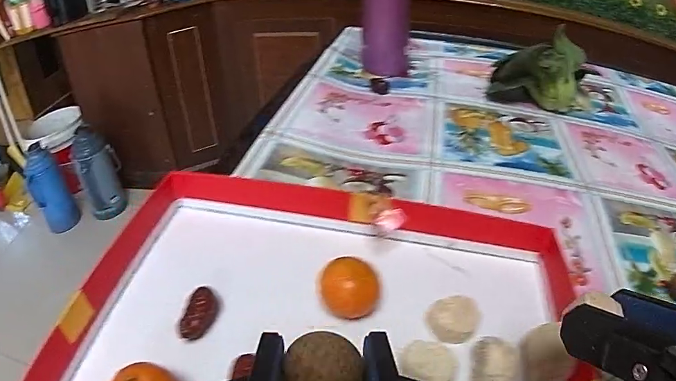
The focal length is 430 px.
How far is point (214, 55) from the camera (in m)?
1.38
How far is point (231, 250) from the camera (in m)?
0.26
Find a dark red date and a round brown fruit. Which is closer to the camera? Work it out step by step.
Dark red date: pixel (203, 307), depth ~ 21.2 cm
Round brown fruit: pixel (323, 366), depth ~ 10.7 cm
Compare the depths: 10.7 < 21.2
Answer: round brown fruit
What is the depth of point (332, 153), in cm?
36.5
